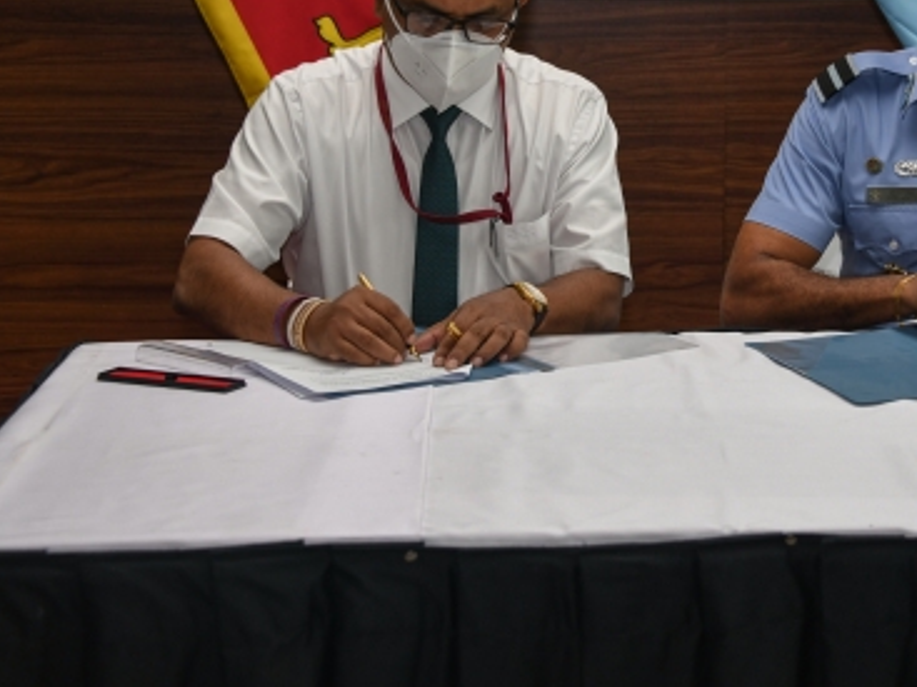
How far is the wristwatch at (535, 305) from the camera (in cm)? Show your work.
Opposite edges: (515, 281), (538, 330)
Real size: about 6.2 cm
Size in pixels = sqrt((538 - 515)^2 + (330 - 281)^2) = 54 px
Focal length: about 2330 px
Depth = focal length * real size / size in pixels = 2330 * 6.2 / 54 = 267.5 cm
